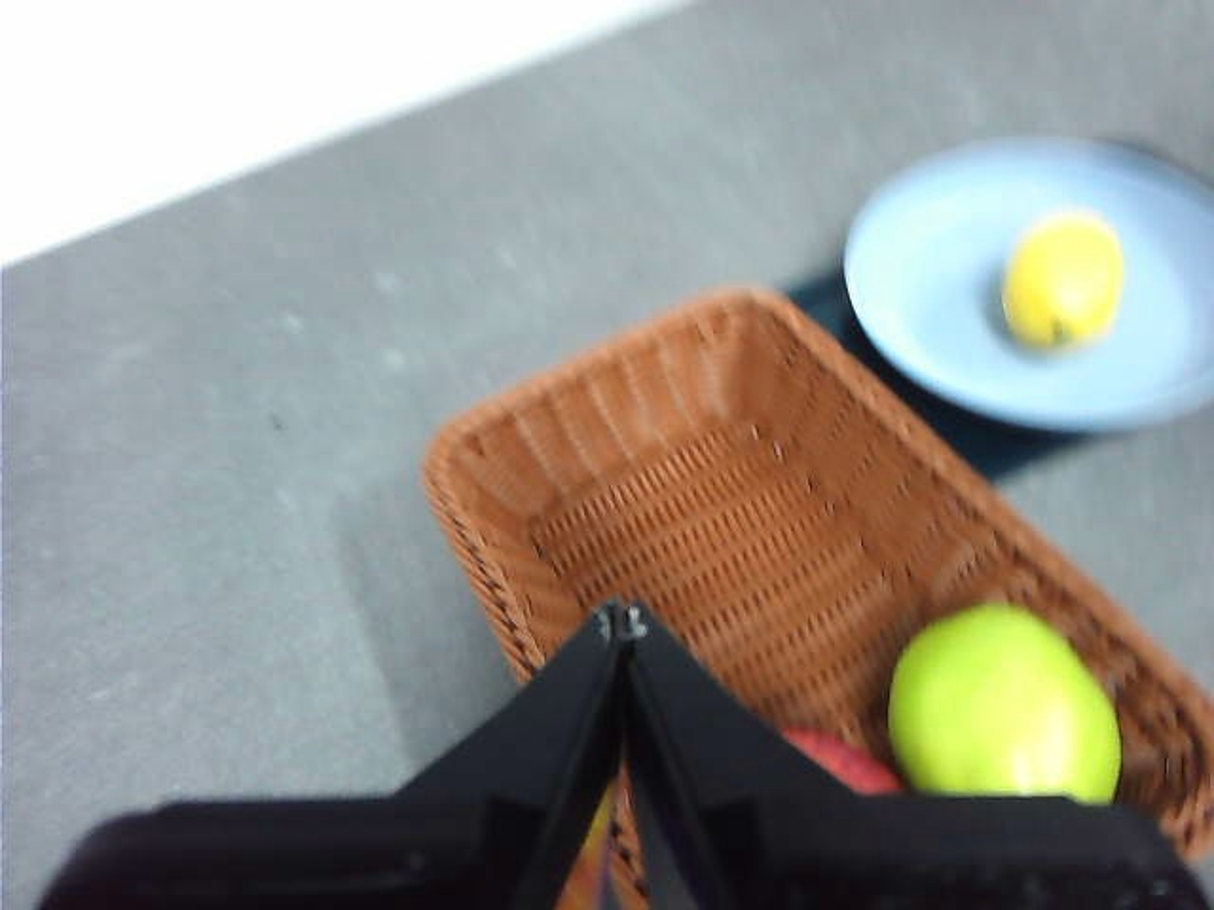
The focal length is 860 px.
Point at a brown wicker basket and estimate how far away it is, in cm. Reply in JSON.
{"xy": [714, 469], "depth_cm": 43.0}
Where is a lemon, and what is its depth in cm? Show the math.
Position in the image: (1065, 275)
Endpoints: (1064, 211), (1064, 345)
Size in the image = 345 − 211 = 134 px
Real size ≈ 6.9 cm
Depth = focal length × real size ÷ size in the image = 860 × 6.9 ÷ 134 = 44.3 cm
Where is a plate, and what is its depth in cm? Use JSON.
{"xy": [934, 237], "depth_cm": 50.1}
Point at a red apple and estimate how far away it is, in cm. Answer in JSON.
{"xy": [854, 766], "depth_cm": 27.1}
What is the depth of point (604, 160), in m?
0.618
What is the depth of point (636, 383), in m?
0.428
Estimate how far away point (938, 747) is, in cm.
27.3
